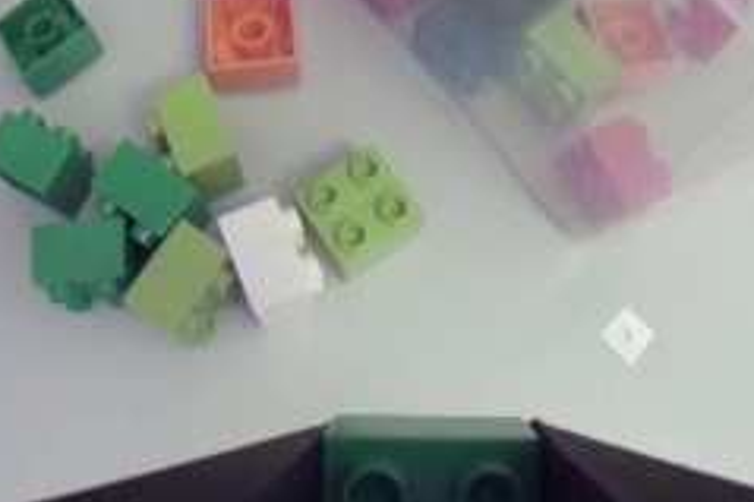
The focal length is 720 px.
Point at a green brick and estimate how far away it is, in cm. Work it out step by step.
Pixel: (361, 213)
Endpoints: (332, 171), (386, 253)
Size in the image = sqrt((386 - 332)^2 + (253 - 171)^2) = 98 px
Real size: about 3.2 cm
Distance = focal length * real size / size in the image = 720 * 3.2 / 98 = 23.5 cm
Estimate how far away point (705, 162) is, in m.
0.152
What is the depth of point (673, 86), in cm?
14.2
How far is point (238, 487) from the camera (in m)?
0.066
